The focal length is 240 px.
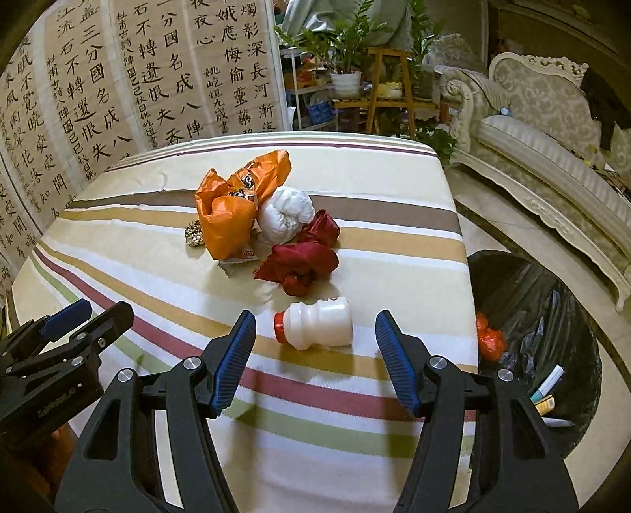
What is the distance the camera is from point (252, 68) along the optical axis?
753mm

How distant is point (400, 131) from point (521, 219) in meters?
0.897

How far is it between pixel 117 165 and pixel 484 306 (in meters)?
0.832

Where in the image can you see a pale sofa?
(552, 138)

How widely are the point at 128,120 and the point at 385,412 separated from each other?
1.057m

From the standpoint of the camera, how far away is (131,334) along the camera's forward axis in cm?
13.8

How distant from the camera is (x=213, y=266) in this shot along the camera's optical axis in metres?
0.177

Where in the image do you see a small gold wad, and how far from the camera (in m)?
(194, 233), 0.192 m

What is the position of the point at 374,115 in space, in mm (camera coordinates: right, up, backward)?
(299, 716, -1079)

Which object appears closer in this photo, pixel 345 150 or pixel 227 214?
pixel 227 214

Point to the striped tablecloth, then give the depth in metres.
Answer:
(157, 244), 0.201 metres

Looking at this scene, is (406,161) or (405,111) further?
(405,111)

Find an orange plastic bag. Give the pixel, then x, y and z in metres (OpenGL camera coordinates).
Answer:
(232,205), at (-0.051, 0.030, -0.140)

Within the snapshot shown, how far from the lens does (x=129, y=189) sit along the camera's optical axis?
0.307 metres

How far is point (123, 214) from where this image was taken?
9.95 inches

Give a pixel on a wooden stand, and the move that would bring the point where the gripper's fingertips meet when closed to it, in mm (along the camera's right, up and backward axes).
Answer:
(376, 80), offset (273, 835, -754)

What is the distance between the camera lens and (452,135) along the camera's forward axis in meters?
1.231

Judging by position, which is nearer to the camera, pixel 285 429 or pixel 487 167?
pixel 285 429

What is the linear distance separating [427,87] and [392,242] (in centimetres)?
125.1

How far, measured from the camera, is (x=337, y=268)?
0.542 feet

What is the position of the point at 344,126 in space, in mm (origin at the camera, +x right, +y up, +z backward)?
(178, 823, -1401)

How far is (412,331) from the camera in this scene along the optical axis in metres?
0.129

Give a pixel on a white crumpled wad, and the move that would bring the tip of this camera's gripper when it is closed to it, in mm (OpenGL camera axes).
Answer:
(286, 217), offset (-22, 63, -37)
